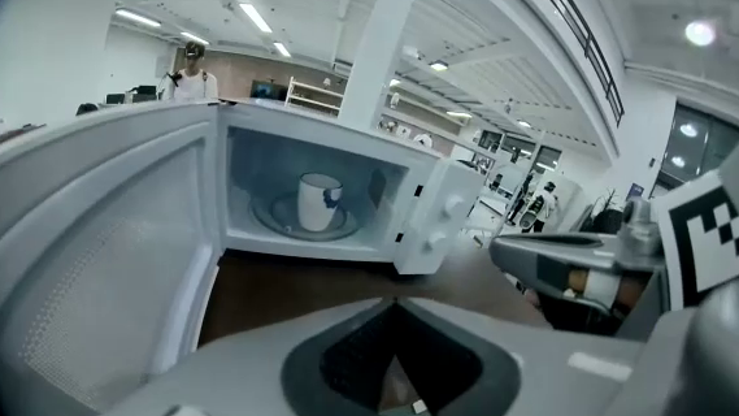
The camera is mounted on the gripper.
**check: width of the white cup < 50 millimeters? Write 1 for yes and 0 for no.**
0

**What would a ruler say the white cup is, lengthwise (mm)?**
105

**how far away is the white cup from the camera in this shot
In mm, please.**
313

